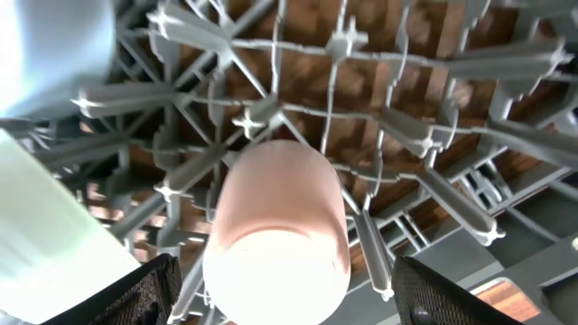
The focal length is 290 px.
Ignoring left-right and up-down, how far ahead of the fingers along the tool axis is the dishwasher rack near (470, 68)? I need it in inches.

That'd be 3.8 inches.

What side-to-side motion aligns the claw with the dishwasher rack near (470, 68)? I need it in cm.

From here, 10.0 centimetres to the right.

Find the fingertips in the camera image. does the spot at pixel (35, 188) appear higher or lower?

The spot at pixel (35, 188) is higher in the camera image.

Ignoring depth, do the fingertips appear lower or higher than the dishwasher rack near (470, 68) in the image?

In the image, the fingertips appear lower than the dishwasher rack near (470, 68).

